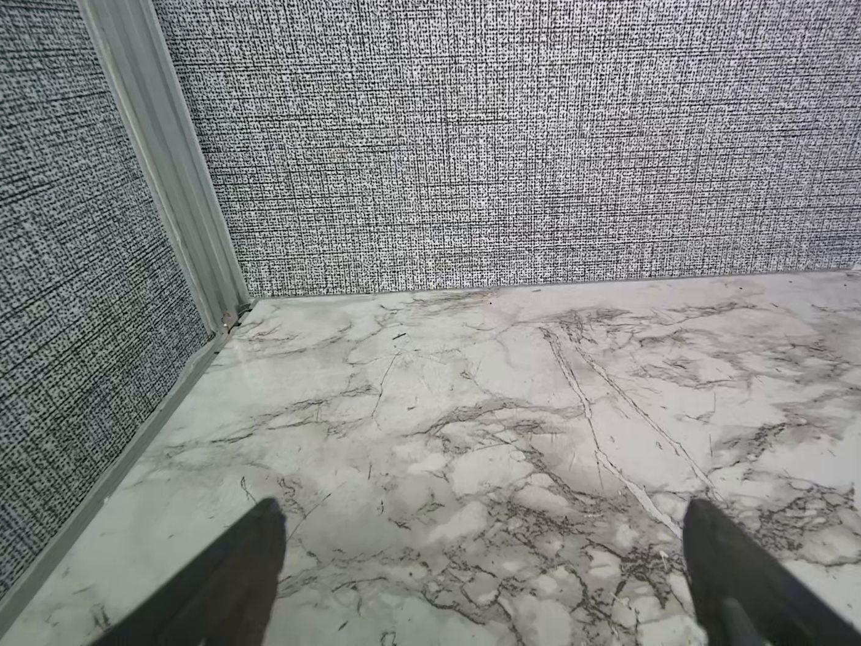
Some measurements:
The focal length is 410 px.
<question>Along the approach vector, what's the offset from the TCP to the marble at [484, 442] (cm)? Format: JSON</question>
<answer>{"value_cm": 16.6}</answer>
